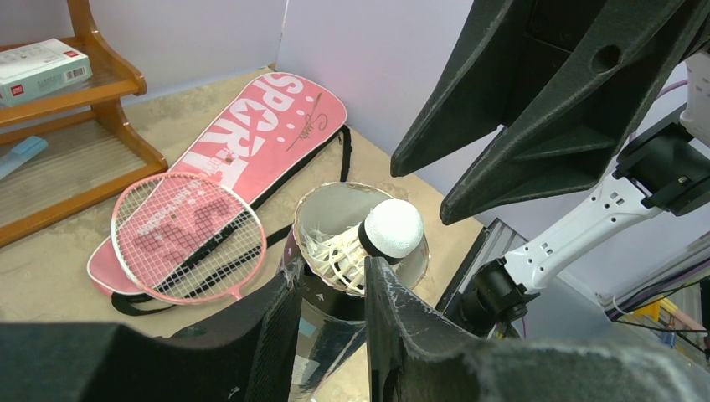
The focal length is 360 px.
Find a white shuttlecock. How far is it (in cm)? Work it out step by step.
Location: (385, 238)
Edge pixels: (313, 269), (422, 229)
Span in the image = sqrt((422 - 313)**2 + (269 - 229)**2) = 116 px
True span ~ 5.2 cm
Distance from the camera = focal length * true span / span in the image = 360 * 5.2 / 116 = 16.1 cm
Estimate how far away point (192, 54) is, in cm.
77.4
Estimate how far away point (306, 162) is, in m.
0.761
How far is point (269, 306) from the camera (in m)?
0.091
